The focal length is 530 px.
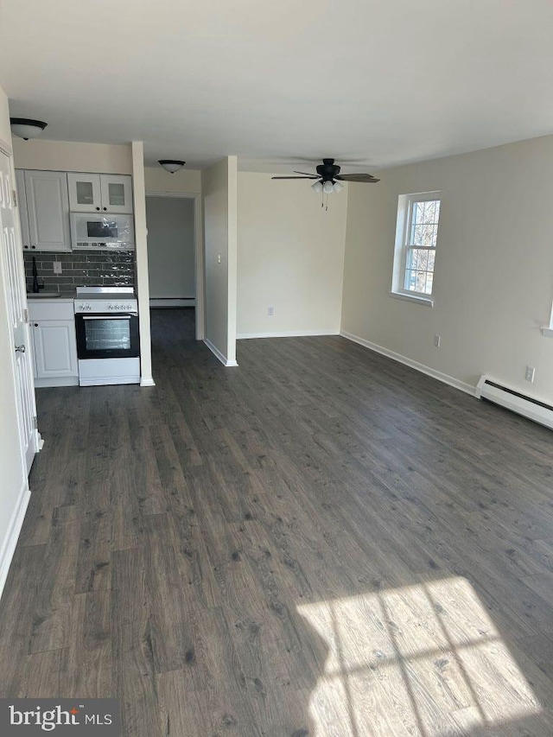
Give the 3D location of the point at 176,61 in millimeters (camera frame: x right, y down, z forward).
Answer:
(-497, -1526, 2627)

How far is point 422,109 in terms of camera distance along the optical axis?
351 centimetres

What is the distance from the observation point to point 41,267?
579 centimetres

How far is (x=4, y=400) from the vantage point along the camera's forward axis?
2.84 meters

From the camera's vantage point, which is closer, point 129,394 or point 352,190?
point 129,394

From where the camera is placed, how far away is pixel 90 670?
6.56ft

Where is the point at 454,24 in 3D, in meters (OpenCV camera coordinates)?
(0.71, -1.38, 2.11)

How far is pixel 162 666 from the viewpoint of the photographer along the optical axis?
6.66 ft

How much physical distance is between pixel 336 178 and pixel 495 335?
2.28m

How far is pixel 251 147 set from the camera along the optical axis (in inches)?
204

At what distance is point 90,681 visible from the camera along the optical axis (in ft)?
6.39

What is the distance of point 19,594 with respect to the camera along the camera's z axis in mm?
2400

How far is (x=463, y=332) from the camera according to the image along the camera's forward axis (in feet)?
18.5

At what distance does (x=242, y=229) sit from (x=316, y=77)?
4927 mm

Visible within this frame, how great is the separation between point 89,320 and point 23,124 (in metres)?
1.86

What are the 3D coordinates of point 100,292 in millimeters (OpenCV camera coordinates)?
(-1946, -842, 5844)

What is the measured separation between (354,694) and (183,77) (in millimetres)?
3040

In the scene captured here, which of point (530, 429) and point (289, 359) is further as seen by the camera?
point (289, 359)

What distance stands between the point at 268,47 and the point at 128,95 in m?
1.30

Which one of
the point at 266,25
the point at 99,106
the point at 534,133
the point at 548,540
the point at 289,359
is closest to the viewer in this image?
the point at 266,25

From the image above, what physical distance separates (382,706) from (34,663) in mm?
1315

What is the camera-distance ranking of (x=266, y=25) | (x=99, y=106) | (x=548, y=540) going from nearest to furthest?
(x=266, y=25) → (x=548, y=540) → (x=99, y=106)

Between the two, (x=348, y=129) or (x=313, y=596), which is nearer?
(x=313, y=596)
